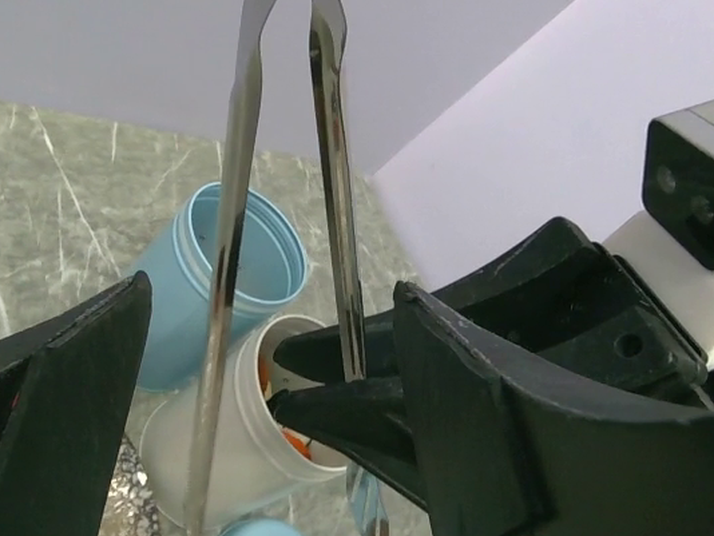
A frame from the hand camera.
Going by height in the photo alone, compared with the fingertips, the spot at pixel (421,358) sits lower.
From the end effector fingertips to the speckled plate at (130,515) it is 289 mm.
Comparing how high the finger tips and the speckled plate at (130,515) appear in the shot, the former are higher.
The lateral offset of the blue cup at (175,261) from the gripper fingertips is 73 mm to the left.
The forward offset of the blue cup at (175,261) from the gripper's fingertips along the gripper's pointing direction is 124 mm.
